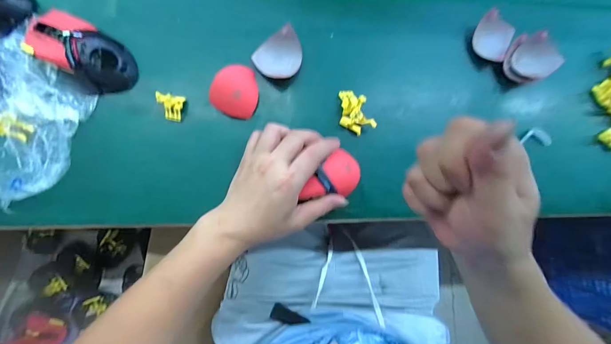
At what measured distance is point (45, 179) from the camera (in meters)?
0.317

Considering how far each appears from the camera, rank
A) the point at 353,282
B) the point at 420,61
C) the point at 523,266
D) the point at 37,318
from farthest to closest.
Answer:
the point at 37,318
the point at 353,282
the point at 420,61
the point at 523,266

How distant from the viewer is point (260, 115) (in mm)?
352

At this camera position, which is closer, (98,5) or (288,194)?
(288,194)

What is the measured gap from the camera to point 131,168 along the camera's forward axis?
0.335 m

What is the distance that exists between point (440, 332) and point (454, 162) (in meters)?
0.425

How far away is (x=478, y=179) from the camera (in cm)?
16.0

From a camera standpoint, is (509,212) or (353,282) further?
(353,282)

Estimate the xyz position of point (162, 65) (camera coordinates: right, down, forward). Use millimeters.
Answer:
(-179, -134, 345)

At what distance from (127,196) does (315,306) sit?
0.312 metres

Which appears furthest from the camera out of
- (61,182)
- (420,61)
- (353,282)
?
(353,282)

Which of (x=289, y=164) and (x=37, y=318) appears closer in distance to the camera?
(x=289, y=164)

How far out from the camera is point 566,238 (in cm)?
101.0

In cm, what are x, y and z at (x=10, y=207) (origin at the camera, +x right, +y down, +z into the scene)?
(-31.9, 3.8, 29.8)

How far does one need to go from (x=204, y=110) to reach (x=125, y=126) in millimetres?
97

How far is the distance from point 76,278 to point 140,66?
514mm

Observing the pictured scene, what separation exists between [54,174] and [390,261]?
495 mm

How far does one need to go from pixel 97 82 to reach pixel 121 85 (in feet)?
0.077

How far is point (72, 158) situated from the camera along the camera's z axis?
32.1 centimetres

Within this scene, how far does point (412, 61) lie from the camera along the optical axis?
0.397 m

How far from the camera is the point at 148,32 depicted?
347 millimetres

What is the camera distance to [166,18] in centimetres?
35.2

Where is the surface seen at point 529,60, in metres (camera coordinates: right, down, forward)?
(0.306, -0.152, 0.376)
